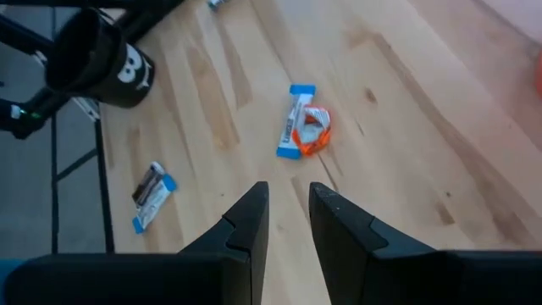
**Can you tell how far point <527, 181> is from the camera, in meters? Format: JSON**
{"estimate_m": 0.236}

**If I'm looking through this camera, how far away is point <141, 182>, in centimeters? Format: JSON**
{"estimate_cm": 44.1}

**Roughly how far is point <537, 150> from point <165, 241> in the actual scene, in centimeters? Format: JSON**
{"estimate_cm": 43.8}

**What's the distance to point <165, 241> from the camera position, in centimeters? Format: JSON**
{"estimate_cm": 40.1}

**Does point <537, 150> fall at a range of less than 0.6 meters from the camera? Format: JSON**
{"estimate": true}

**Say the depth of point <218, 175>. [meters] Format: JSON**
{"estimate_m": 0.386}

